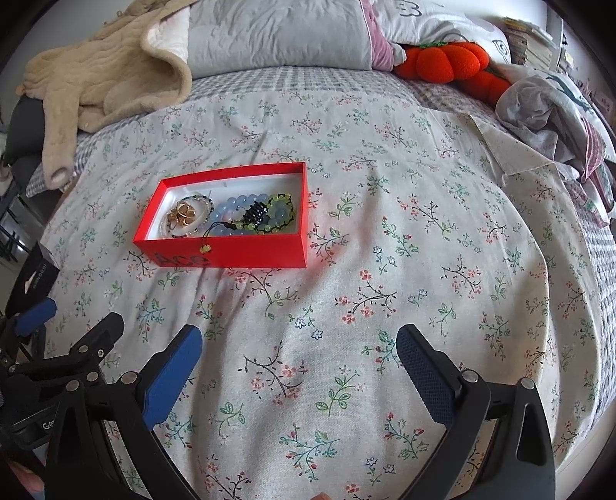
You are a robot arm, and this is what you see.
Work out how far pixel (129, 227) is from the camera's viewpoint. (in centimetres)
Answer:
28.3 centimetres
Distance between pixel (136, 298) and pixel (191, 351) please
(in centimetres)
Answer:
20.0 centimetres
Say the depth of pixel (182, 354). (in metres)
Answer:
0.084 metres
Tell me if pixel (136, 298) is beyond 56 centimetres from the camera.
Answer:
No
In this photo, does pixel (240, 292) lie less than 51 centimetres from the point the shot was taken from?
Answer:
Yes
